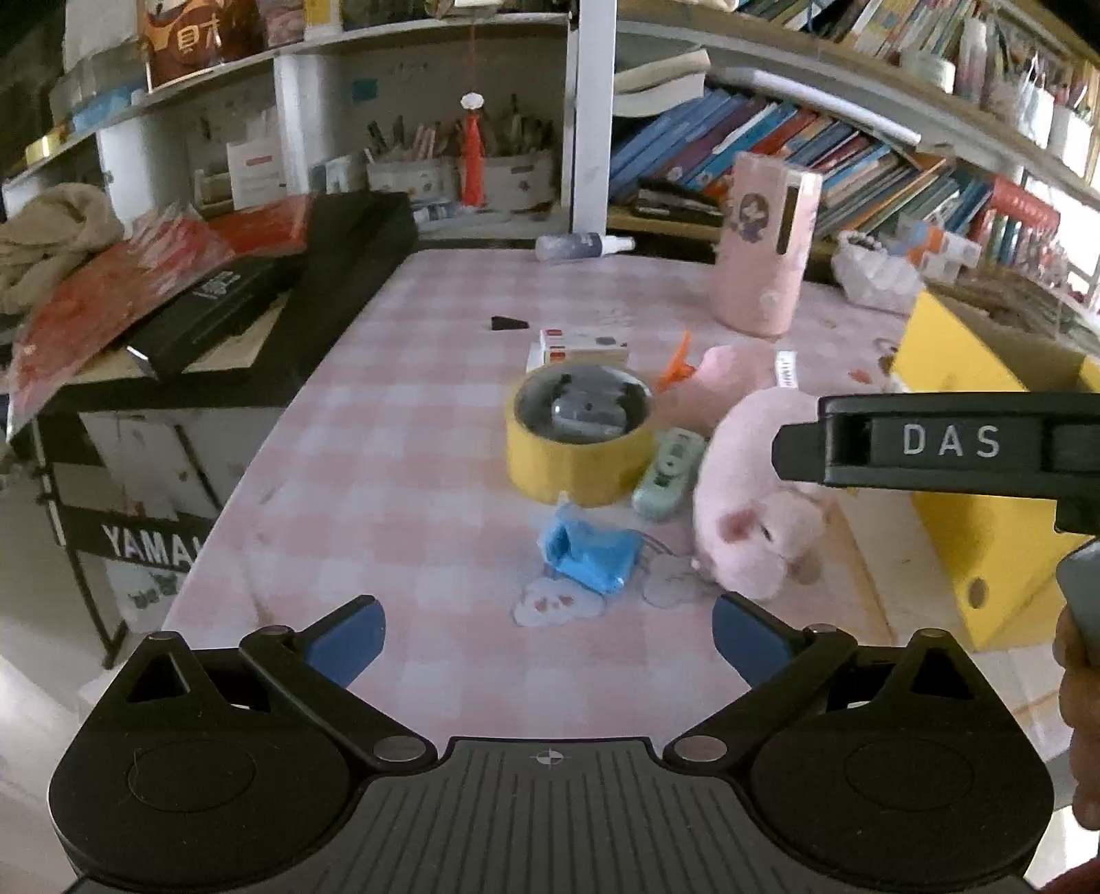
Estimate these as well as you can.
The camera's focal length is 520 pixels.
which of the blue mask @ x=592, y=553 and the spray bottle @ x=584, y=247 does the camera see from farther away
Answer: spray bottle
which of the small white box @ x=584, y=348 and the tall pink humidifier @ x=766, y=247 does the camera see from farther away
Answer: tall pink humidifier
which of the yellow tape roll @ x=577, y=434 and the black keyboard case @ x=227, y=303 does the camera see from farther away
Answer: black keyboard case
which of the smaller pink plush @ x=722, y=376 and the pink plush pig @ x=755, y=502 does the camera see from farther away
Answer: smaller pink plush
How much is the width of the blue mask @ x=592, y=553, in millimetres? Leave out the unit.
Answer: 27
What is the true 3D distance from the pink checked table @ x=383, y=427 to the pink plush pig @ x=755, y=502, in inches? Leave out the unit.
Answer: 9.2
